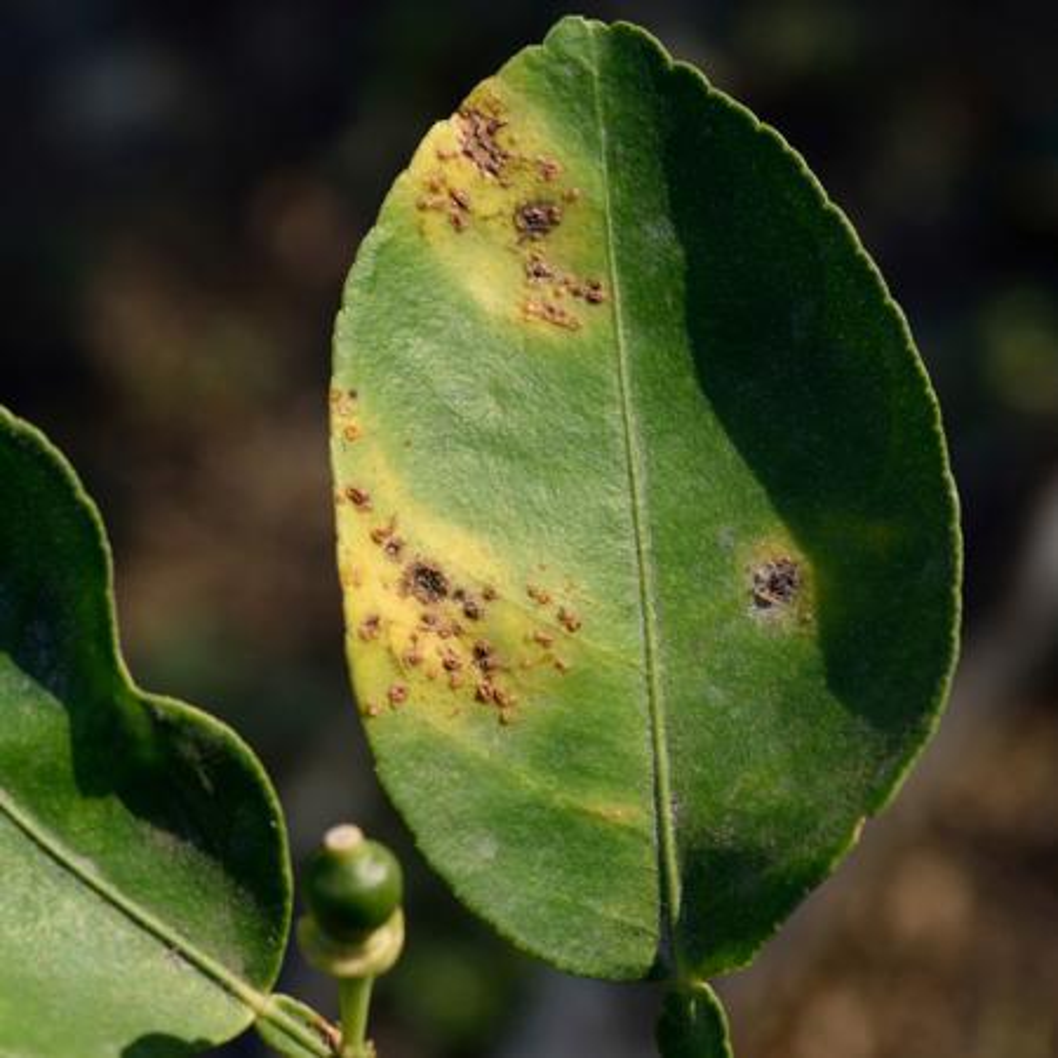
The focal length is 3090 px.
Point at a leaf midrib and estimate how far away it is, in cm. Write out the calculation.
Position in the image: (638, 541)
Opposite edges: (596, 34), (673, 958)
Size in the image = √((673 - 596)² + (958 - 34)²) = 927 px
True size ≈ 7.1 cm
Distance = focal length · true size / size in the image = 3090 · 7.1 / 927 = 23.7 cm
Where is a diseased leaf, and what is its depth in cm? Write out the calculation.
Position in the image: (635, 513)
Opposite edges: (579, 19), (685, 979)
Size in the image = √((685 - 579)² + (979 - 19)²) = 966 px
True size ≈ 7.3 cm
Distance = focal length · true size / size in the image = 3090 · 7.3 / 966 = 23.4 cm
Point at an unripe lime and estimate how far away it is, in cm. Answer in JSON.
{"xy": [351, 885], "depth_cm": 21.2}
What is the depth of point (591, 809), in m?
0.234
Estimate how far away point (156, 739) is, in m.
0.228
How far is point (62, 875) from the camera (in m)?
0.228
